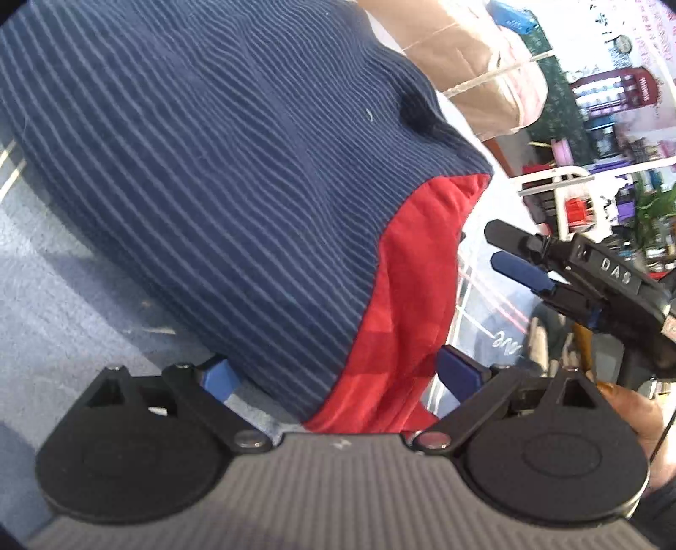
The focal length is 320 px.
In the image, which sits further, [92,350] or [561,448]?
[92,350]

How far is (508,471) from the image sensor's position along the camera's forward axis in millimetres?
48

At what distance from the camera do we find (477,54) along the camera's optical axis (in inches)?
28.75

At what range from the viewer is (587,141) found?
8.902ft

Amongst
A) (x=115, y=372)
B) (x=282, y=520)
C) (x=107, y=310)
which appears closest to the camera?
(x=282, y=520)

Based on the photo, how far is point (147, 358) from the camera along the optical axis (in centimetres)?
11.2

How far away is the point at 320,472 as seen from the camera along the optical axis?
5.3 centimetres

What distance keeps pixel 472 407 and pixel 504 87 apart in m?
1.10

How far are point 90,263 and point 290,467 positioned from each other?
0.370ft

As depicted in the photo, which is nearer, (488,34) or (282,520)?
(282,520)

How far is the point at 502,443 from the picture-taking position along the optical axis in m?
0.06

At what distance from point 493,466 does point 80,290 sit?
0.489 feet

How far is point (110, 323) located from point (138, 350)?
17 mm

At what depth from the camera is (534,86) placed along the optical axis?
824 mm

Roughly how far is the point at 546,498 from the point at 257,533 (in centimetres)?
5.3

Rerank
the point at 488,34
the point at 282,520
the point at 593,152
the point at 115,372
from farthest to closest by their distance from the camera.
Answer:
the point at 593,152 > the point at 488,34 > the point at 115,372 > the point at 282,520

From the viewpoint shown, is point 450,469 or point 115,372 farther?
point 115,372

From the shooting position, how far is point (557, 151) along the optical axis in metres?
2.76

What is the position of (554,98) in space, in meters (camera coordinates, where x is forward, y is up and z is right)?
(2.573, 1.990, 2.399)

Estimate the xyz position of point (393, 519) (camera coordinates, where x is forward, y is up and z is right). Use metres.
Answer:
(0.042, -0.043, 0.009)

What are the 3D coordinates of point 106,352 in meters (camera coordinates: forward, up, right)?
(0.099, -0.033, -0.099)

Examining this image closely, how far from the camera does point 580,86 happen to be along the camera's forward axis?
2316mm
